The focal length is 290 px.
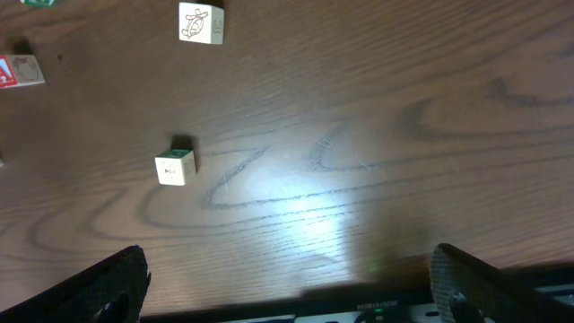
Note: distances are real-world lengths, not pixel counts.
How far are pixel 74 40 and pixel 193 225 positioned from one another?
24.1 cm

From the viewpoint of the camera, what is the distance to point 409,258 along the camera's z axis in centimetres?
31.9

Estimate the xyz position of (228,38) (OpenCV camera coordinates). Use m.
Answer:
(-0.053, -0.115, 0.273)

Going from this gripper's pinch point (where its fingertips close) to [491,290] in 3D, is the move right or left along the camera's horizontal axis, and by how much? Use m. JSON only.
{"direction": "right", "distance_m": 0.049}

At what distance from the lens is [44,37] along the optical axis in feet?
1.015

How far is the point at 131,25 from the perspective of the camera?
28.7 cm

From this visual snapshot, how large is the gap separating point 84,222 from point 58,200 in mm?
44

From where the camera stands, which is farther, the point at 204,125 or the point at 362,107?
the point at 204,125

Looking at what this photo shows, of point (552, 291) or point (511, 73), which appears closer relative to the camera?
point (511, 73)

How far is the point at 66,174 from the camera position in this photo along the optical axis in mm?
372

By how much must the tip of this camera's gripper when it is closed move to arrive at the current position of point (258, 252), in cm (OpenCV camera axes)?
(-3.1, 7.8, 26.1)

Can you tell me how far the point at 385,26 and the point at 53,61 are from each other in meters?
0.348

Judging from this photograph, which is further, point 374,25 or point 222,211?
point 222,211

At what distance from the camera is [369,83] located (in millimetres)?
264

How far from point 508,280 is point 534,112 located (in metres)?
0.249

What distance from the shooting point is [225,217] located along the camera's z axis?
34.7 centimetres

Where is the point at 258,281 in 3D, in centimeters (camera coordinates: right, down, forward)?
(-3.3, 15.5, 37.2)

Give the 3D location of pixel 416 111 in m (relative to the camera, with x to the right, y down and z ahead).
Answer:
(0.120, -0.044, 0.264)

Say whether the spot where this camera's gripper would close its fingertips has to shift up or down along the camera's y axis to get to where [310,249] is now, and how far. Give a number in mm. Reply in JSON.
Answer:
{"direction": "down", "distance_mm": 70}

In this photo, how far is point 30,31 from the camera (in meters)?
0.310

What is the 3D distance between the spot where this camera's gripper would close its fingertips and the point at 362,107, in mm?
209

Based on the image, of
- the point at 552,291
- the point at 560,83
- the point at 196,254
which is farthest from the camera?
the point at 196,254

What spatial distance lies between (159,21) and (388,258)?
1.130 feet

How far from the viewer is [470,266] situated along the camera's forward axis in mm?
76

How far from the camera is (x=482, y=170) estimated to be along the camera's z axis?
0.270 meters

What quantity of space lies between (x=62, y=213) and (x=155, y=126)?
8.42 inches

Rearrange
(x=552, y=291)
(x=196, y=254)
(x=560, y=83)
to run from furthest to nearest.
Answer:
(x=196, y=254), (x=552, y=291), (x=560, y=83)
